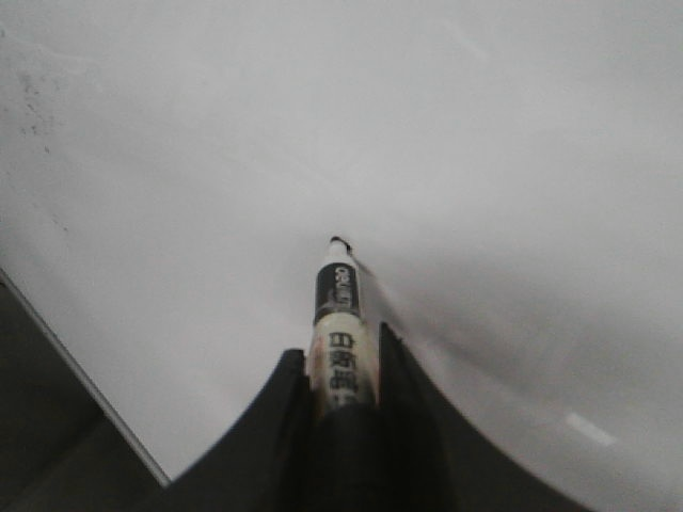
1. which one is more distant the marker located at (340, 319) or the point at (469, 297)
point at (469, 297)
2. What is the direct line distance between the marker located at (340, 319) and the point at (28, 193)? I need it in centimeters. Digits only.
37.7
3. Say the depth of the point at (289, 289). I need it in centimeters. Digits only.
23.3
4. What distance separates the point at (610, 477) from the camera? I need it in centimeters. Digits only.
15.5
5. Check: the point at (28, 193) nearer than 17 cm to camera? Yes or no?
No
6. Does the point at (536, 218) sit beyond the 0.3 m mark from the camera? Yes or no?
No
